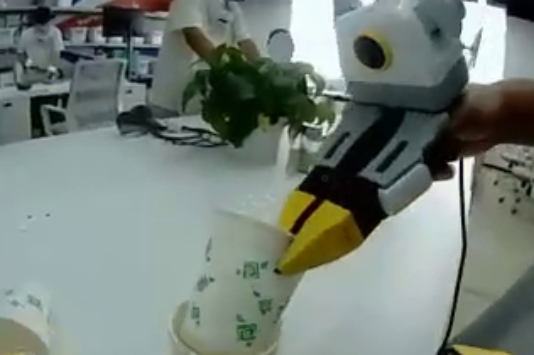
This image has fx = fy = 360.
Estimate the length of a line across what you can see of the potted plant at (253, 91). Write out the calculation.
Real size ≈ 29.7 cm
Opposite edges: (211, 57), (301, 130)
Size in the image = √((301 - 211)² + (130 - 57)²) = 116 px
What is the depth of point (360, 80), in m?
0.217
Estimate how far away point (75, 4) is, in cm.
486.4
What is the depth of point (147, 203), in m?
0.649
